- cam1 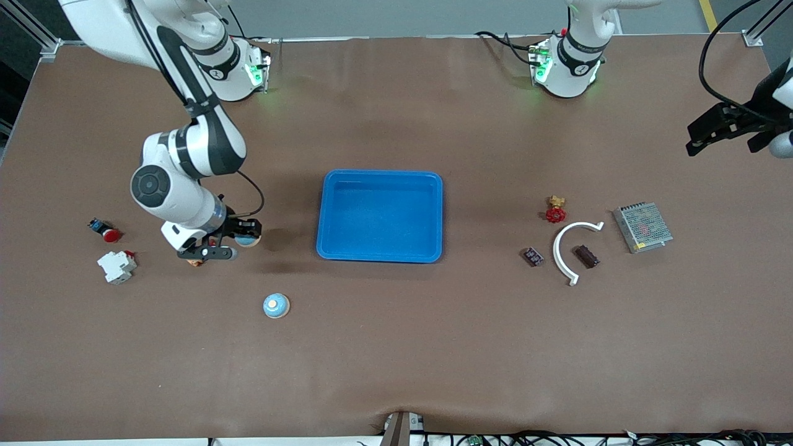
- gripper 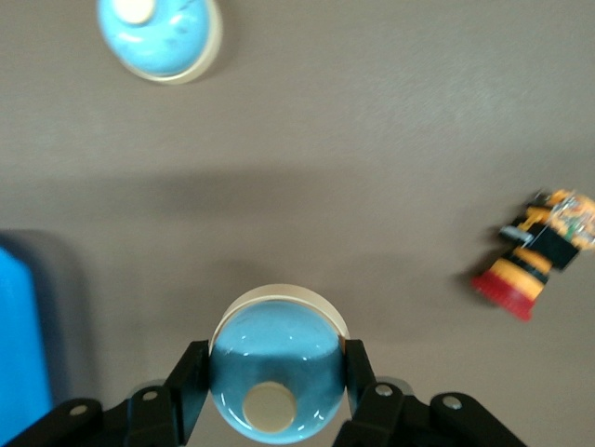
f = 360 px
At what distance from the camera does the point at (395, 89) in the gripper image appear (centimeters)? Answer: 21.7
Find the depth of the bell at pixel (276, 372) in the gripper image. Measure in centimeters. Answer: 13.3
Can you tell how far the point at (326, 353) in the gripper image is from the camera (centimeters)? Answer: 14.0
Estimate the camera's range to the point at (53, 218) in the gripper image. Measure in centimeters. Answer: 24.7
